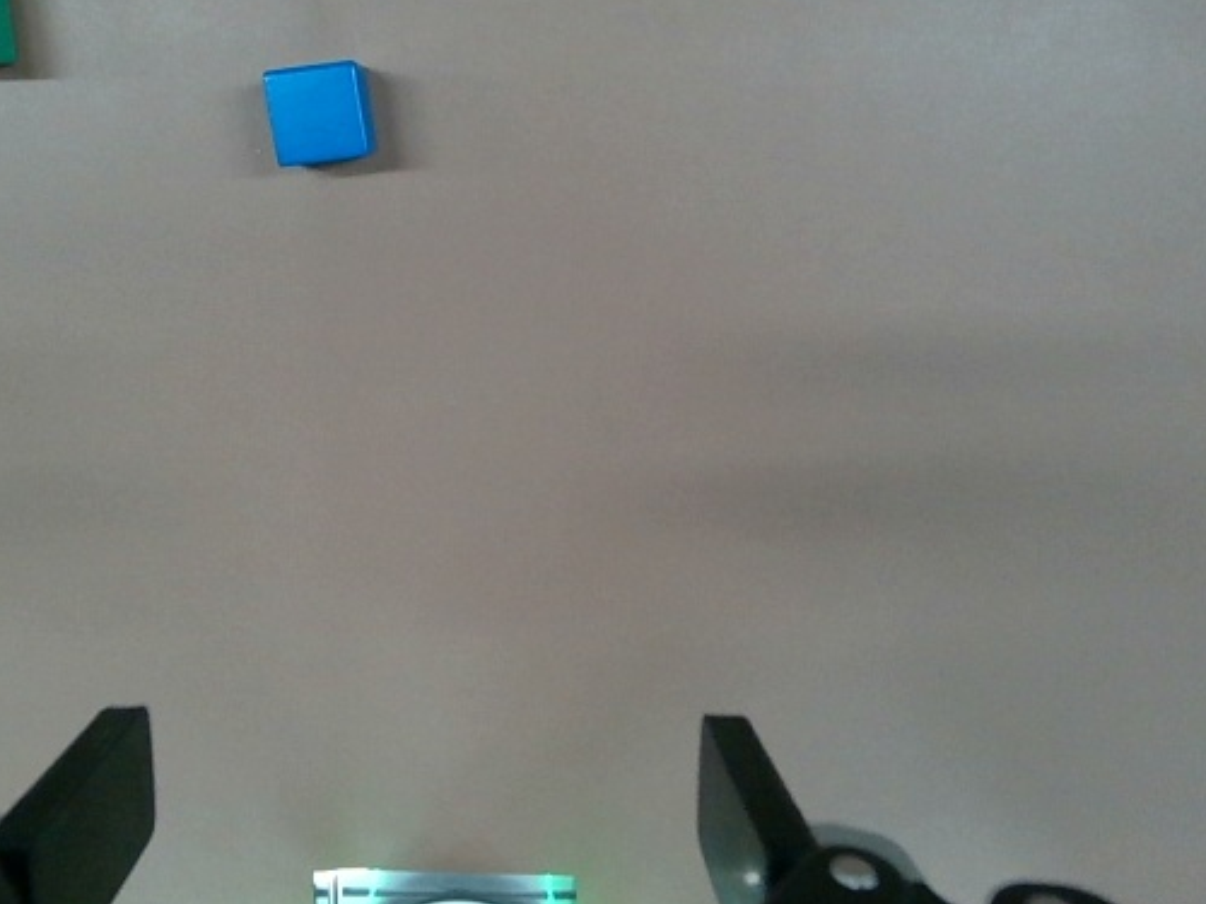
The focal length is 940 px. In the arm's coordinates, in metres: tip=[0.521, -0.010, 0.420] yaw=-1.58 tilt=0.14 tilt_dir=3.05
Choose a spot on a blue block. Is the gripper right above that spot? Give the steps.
Blue block: at (317, 104)
Going straight down, the gripper lands at: (480, 317)
Error right in the image ≈ -0.083 m
Error up in the image ≈ 0.123 m
Image right, in the arm's axes = (cos(yaw), sin(yaw)) = (cos(-1.58), sin(-1.58)) = (-0.009, -1.000)
Image up, in the arm's axes = (-sin(yaw), cos(yaw)) = (1.000, -0.009)
Move = error right × image right + error up × image up = -0.083 × (-0.009, -1.000) + 0.123 × (1.000, -0.009) = (0.124, 0.082) m
Target = tip + move = (0.521, -0.010) + (0.124, 0.082) = (0.645, 0.072) m
Length of the move = √(0.124² + 0.082²) = 0.149 m
Lined up (within 0.02 m)? 0.149 ≥ 0.02, so no
